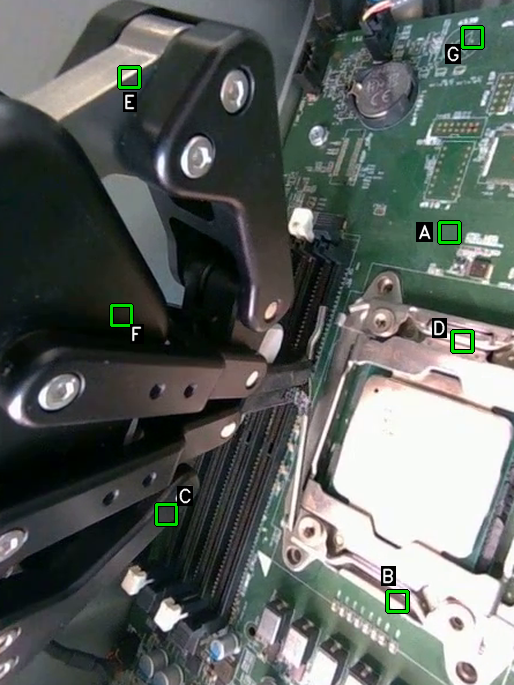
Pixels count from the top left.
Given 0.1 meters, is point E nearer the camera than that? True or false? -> true
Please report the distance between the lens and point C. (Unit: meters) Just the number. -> 0.113
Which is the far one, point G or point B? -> point G
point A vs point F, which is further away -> point A
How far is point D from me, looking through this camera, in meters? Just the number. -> 0.128
